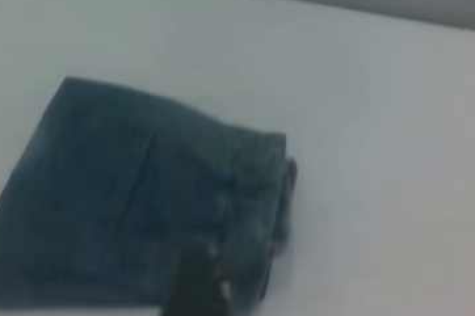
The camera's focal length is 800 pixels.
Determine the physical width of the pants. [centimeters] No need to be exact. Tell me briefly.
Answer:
The span of the pants from edge to edge is 26 cm.
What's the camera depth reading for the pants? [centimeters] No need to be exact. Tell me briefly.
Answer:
The pants sits 71 cm from the camera.
